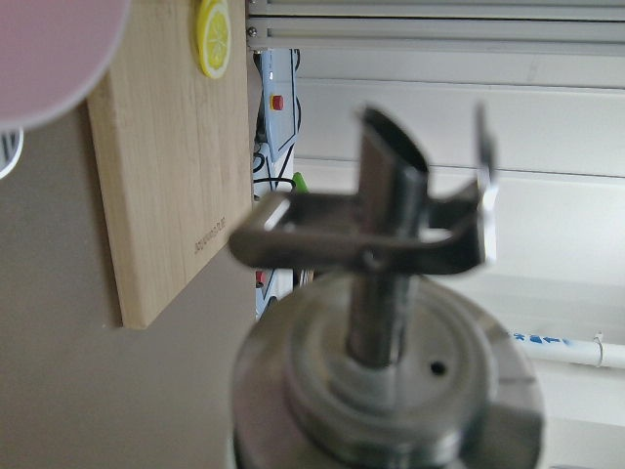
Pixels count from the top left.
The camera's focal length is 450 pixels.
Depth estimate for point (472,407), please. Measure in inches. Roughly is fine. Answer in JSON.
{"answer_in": 6}
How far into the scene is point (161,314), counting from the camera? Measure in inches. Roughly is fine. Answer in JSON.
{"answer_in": 14}
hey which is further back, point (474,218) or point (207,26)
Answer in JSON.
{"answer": "point (207,26)"}
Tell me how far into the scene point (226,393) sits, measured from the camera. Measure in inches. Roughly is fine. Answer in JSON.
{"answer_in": 21}
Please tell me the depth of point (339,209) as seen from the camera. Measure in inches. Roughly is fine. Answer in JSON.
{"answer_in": 6}
